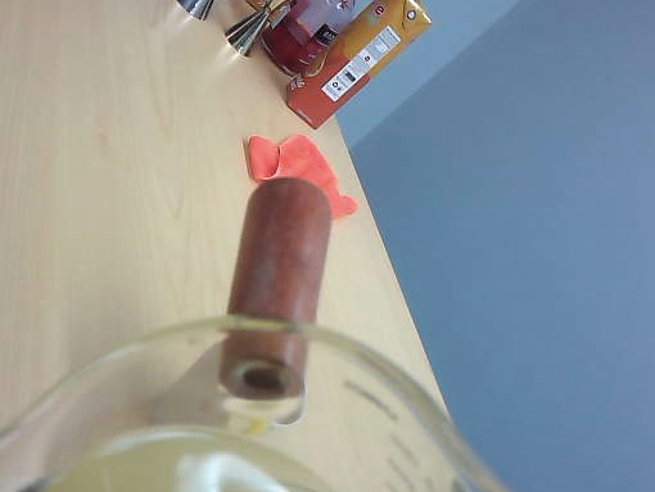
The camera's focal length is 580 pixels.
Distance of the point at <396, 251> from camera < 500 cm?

Yes.

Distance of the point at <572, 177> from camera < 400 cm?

Yes.

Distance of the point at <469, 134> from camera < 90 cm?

No.

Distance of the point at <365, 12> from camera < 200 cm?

Yes.

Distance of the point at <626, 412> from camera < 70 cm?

No.

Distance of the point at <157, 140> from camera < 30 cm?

No.

